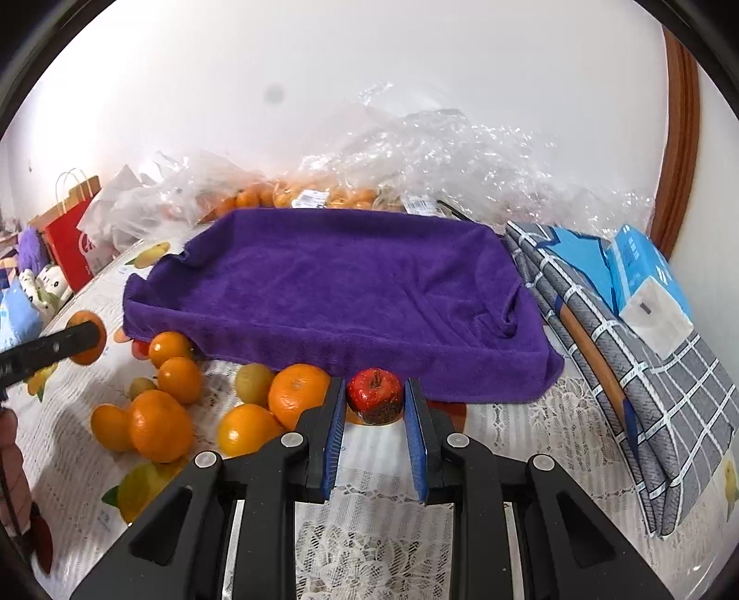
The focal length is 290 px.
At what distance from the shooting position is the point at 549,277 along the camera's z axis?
216 millimetres

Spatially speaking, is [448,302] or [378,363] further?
[448,302]

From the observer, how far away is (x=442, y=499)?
0.218 ft

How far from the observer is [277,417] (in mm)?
138

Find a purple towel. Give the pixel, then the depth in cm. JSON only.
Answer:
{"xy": [342, 286], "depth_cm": 25.2}

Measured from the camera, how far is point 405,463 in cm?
14.0

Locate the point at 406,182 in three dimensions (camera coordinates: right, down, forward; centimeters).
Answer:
(4.5, -18.8, 37.4)

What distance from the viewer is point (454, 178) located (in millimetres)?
371

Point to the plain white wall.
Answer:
[324,69]

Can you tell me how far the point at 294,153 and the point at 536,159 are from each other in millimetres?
417

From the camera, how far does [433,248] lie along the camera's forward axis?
306 millimetres

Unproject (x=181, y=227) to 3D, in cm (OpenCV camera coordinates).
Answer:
(-32.7, -14.6, 38.3)

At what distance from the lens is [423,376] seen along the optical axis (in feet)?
0.53

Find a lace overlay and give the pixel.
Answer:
[379,545]

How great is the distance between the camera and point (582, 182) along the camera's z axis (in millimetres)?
357

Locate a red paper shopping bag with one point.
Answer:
(69, 249)

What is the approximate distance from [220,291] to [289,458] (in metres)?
0.22

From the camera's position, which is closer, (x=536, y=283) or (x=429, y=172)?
(x=536, y=283)

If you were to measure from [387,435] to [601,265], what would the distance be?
31.1 centimetres

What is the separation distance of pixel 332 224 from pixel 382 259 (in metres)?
0.08

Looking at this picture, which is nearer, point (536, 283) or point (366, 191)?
point (536, 283)
